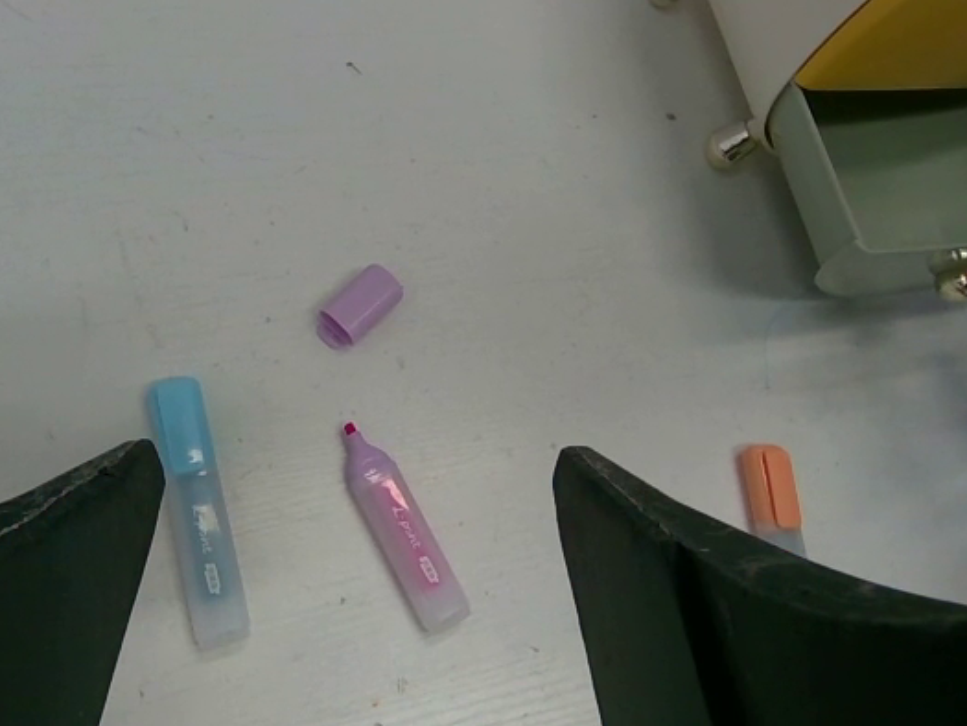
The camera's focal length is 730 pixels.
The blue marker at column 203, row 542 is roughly 1 inch across.
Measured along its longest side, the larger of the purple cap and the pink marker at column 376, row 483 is the pink marker.
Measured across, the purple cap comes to 1 inch.
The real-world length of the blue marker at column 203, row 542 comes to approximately 5 inches.
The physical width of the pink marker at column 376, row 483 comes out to 1 inch.
